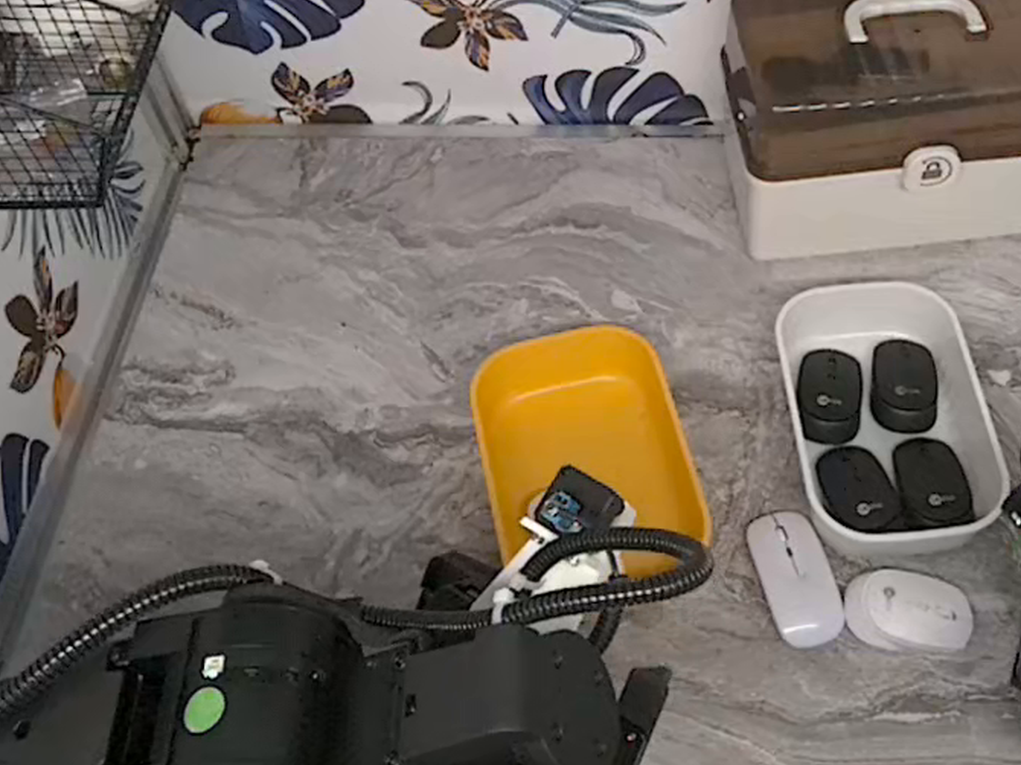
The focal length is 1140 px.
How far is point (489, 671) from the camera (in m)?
0.417
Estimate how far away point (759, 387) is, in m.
1.039
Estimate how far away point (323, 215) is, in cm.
116.4
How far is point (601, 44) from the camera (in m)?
1.162
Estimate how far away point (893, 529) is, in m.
0.903
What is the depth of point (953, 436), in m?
0.987
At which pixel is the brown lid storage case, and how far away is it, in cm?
(912, 105), 95.8 cm
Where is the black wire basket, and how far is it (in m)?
(5, 26), 0.820 m
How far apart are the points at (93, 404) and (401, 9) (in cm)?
48.2
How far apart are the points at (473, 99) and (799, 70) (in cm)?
41.3
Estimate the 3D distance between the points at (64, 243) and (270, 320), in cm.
20.0
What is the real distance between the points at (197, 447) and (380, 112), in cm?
43.4
